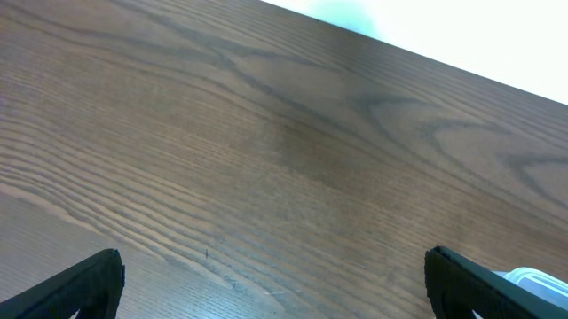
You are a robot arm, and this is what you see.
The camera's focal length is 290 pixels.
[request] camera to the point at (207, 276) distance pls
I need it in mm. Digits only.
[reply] 308
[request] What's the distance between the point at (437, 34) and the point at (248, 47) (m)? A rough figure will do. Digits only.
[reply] 0.26
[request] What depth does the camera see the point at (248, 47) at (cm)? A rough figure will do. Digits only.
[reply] 38
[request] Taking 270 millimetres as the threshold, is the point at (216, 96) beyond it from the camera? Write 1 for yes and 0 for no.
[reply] 1
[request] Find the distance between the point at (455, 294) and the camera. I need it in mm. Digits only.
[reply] 73
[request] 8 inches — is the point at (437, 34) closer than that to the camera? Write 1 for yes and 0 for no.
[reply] 0
